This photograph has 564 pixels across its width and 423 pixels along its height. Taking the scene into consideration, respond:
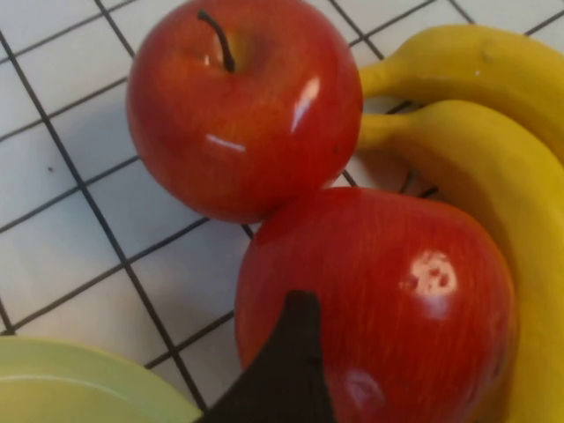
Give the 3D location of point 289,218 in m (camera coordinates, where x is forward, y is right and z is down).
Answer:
(0.142, 0.003, 0.000)

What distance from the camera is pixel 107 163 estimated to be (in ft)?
0.75

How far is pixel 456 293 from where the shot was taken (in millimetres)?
120

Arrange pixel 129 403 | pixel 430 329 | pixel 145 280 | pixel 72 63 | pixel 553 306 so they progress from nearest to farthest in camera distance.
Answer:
pixel 430 329
pixel 553 306
pixel 129 403
pixel 145 280
pixel 72 63

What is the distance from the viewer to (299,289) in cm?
12.6

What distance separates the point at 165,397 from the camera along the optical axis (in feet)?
0.57

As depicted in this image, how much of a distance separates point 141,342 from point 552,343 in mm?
137

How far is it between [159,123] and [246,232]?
66mm

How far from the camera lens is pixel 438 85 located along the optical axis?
20.1 centimetres

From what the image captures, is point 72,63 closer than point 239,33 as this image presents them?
No

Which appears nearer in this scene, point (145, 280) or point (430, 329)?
point (430, 329)

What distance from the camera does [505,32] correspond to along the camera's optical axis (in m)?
0.20

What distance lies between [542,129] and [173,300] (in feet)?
0.48

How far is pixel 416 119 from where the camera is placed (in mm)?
197

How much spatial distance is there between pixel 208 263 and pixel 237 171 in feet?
0.20

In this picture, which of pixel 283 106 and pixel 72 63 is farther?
pixel 72 63

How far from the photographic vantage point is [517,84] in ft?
0.62

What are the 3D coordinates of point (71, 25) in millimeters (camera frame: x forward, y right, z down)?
(255, -98, -92)

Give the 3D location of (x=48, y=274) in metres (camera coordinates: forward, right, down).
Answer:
(0.210, -0.090, 0.022)

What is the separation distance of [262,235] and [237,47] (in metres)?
0.06

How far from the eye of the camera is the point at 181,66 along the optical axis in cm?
16.3

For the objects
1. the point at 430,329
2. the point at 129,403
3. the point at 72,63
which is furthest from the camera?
the point at 72,63

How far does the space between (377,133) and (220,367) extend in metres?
0.11
